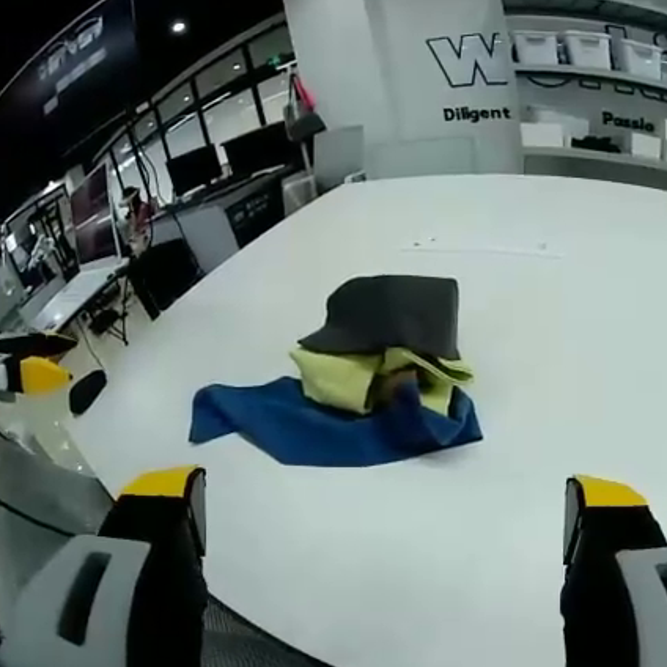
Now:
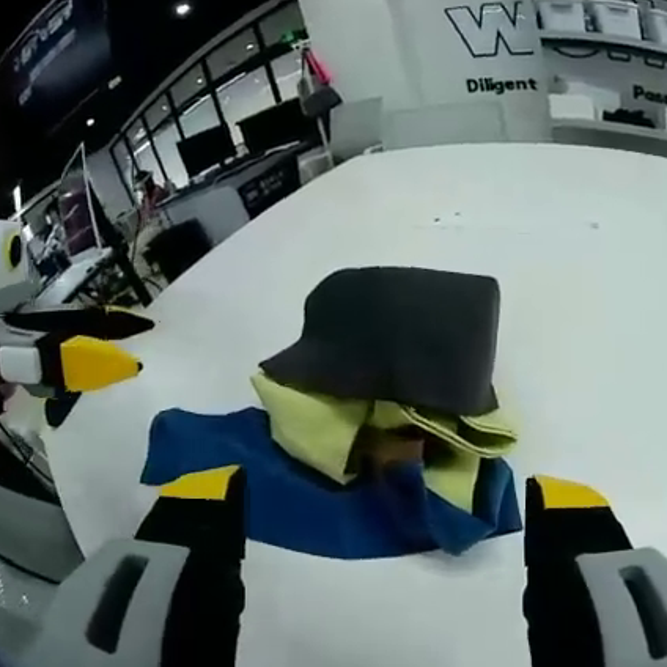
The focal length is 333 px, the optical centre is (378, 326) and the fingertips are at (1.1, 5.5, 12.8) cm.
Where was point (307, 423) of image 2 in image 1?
[335, 375]
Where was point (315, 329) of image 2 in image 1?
[337, 316]
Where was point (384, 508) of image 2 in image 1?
[392, 426]
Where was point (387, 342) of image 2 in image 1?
[393, 315]
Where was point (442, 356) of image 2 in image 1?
[425, 321]
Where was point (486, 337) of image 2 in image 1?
[450, 312]
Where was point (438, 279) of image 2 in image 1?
[421, 281]
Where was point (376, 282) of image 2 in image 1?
[383, 282]
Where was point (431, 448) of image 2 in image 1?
[421, 377]
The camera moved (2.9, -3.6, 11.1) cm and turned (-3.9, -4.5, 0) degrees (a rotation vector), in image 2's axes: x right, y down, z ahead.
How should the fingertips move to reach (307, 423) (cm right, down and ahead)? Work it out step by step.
Match in image 1: (335, 375)
Lens distortion: too large to triangulate
Estimated depth ≈ 19.4 cm
Right of the camera ≈ -4.4 cm
Down from the camera ≈ 6.0 cm
From the fingertips = (right, down, depth) − fingertips = (-4.4, 6.0, 19.4) − (1.1, 5.5, 12.8) = (-5.5, 0.5, 6.6) cm
If I closed now, would that point be between the fingertips? no
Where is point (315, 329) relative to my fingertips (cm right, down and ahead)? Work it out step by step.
Match in image 1: (337, 316)
Lens distortion: small
Corrected for the turn = (337, 316) rotated by (3.9, 4.5, 0) degrees = (363, 293)
Disparity in x = 363 − 315 = 48 px
Pixels from centre = 363 − 378 = -15 px
Depth = (focal length × move right − pixels from centre × move ahead) ÷ disparity = (333 × 2.9 − (-15) × 11.1) ÷ 48 = (965.7 − (-166.5)) ÷ 48 = 1132.2 ÷ 48 = 23.6 cm
Right of the camera = (x − centre x) × depth ÷ focal length = (315 − 378) × 23.6 ÷ 333 = -4.5 cm
Down from the camera = (y − centre y) × depth ÷ focal length = (329 − 326) × 23.6 ÷ 333 = 0.2 cm
From the fingertips = (right, down, depth) − fingertips = (-4.5, 0.2, 23.6) − (1.1, 5.5, 12.8) = (-5.6, -5.3, 10.8) cm
If I closed now, would that point be between the fingertips? no
